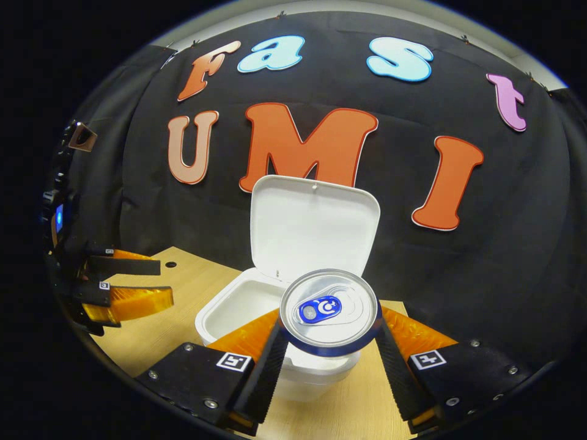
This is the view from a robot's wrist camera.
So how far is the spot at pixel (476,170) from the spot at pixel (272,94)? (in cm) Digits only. 60.5
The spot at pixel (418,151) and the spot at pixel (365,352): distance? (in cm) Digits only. 64.6
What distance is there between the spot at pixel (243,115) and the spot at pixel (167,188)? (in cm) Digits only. 51.1
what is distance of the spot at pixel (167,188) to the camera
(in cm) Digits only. 73.4
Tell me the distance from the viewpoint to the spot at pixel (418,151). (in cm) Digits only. 38.0
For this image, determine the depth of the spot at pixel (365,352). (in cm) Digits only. 41.8
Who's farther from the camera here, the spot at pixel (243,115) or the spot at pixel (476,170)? spot at pixel (243,115)
